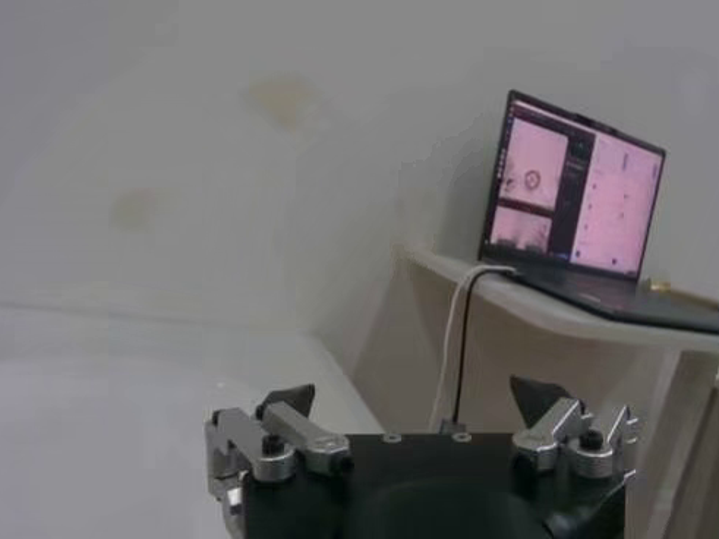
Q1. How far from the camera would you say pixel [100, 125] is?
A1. 62.8 cm.

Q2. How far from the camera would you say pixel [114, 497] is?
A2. 32.3 cm.

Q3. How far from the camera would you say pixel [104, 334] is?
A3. 59.2 cm.

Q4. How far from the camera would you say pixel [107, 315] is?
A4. 65.8 cm.

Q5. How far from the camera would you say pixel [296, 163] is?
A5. 71.7 cm.

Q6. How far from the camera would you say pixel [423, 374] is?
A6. 85.8 cm.

